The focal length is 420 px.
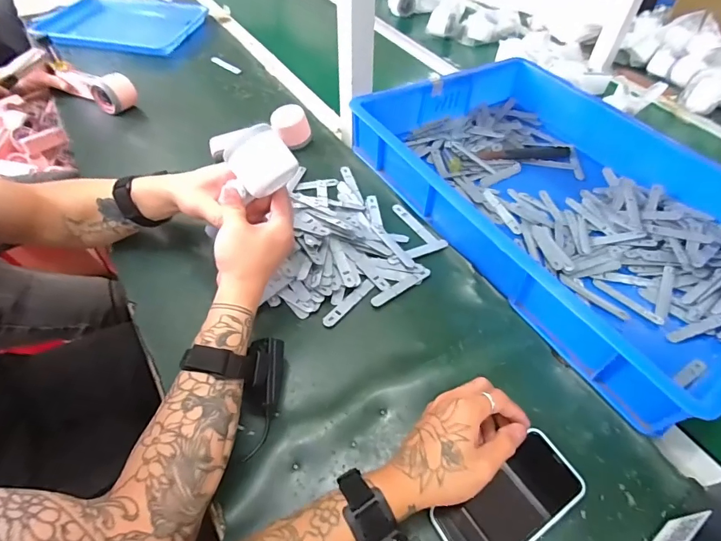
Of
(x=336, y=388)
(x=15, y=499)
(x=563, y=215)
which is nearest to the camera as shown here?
(x=15, y=499)

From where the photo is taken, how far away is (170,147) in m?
0.76

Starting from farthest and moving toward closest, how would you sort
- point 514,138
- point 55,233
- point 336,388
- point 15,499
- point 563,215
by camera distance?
point 514,138
point 563,215
point 55,233
point 336,388
point 15,499

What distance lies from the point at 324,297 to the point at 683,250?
0.50 meters

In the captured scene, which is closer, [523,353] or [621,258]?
[523,353]

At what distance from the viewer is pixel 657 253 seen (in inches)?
22.24

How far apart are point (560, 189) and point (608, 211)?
81mm

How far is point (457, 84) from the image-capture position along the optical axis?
0.73 m

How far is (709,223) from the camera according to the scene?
1.924 ft

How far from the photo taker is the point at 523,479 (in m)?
0.79

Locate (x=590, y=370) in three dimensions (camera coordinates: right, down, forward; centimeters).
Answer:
(25.3, 10.9, 44.3)

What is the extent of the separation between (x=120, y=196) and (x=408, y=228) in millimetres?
374

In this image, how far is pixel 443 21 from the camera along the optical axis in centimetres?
101.4

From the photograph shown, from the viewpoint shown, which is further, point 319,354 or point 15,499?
point 319,354

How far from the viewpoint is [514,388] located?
18.15 inches

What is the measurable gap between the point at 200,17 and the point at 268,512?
43.05 inches

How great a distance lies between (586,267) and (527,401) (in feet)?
0.70

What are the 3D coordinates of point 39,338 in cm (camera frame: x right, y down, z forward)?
(-55.7, 11.9, 75.8)

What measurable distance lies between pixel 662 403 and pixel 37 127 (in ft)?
4.84

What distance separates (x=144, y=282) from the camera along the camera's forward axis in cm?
55.2

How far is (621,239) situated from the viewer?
0.58m

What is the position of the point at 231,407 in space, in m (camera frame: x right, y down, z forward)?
(-0.115, 0.123, 0.383)

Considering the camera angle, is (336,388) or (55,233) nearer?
(336,388)
